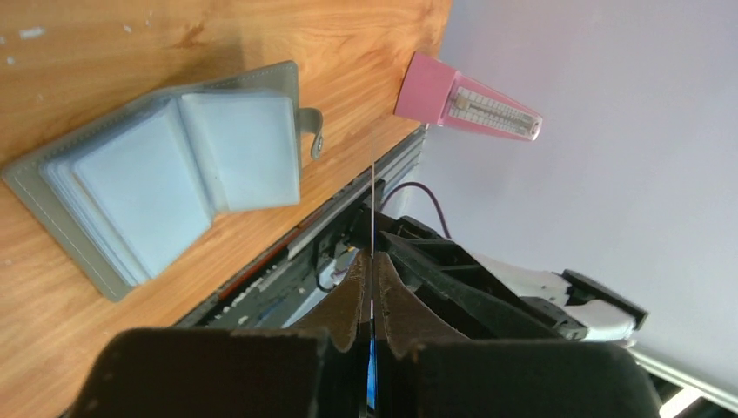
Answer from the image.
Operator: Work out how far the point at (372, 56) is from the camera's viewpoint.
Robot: About 41.7 cm
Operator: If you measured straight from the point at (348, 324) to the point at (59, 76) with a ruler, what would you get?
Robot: About 17.1 cm
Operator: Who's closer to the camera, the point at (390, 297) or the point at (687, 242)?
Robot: The point at (390, 297)
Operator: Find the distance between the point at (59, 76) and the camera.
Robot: About 15.7 cm
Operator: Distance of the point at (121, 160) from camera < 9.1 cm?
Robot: No
